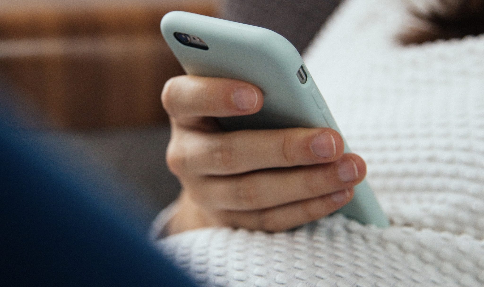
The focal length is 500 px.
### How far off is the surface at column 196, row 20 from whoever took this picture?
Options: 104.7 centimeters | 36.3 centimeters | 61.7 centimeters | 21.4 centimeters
21.4 centimeters

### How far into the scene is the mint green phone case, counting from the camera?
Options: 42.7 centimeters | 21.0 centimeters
21.0 centimeters

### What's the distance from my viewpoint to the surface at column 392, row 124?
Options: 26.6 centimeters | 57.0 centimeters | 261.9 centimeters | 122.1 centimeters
26.6 centimeters

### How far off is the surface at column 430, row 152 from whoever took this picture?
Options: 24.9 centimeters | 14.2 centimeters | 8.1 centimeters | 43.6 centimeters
24.9 centimeters

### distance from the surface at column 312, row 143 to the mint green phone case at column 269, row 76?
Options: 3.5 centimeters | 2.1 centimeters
3.5 centimeters

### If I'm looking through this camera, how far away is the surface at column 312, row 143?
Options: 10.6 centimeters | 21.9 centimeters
21.9 centimeters

